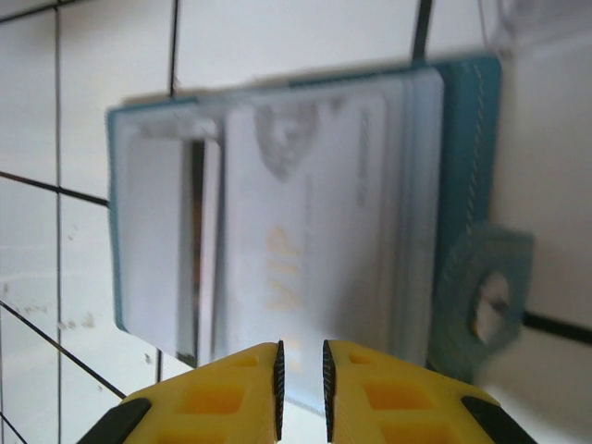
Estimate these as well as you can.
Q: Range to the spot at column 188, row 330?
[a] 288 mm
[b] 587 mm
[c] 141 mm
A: c
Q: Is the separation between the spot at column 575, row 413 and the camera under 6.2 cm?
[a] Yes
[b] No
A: b
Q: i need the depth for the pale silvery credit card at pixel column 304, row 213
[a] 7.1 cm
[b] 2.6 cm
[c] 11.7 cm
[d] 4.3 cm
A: c
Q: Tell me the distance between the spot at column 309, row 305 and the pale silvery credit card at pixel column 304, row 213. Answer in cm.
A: 2.9 cm
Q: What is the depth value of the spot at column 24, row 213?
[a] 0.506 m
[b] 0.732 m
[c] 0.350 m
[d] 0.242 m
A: d
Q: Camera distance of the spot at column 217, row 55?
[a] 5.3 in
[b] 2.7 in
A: a
